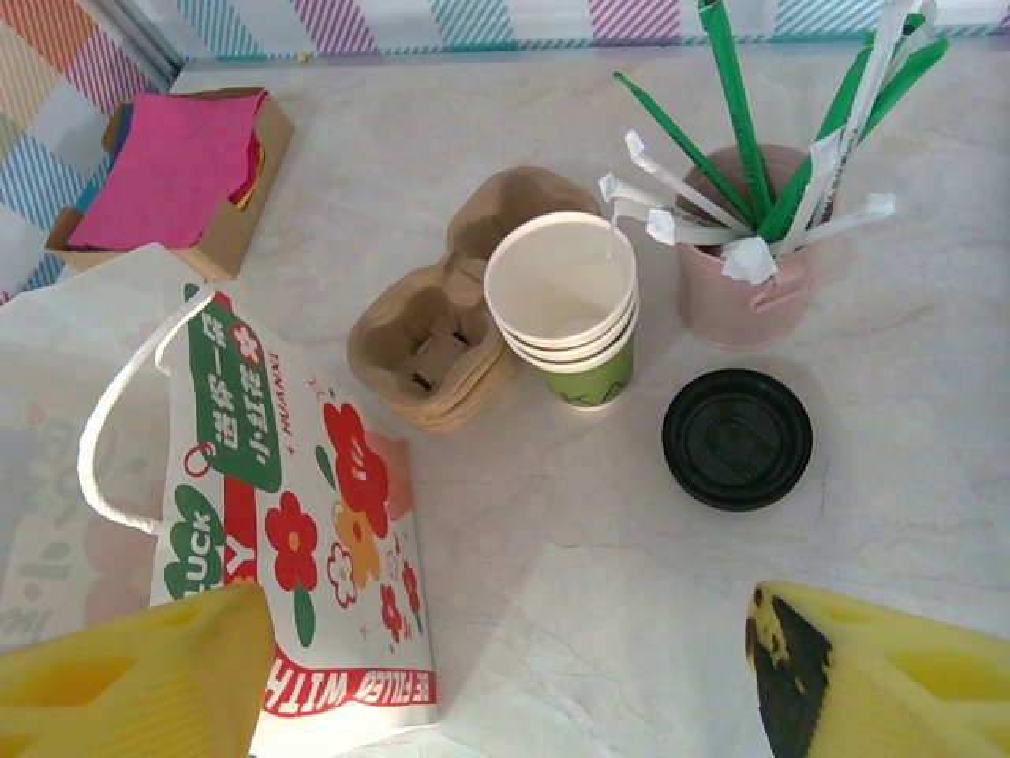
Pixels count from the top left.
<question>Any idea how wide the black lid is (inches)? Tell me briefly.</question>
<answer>3.5 inches</answer>
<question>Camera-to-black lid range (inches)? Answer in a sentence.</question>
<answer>The depth is 16.1 inches.</answer>
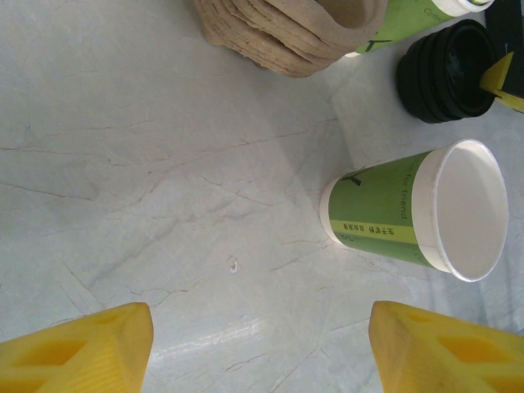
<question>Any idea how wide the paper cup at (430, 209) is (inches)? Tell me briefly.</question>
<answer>2.8 inches</answer>
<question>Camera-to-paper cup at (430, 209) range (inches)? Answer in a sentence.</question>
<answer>The depth is 7.0 inches.</answer>
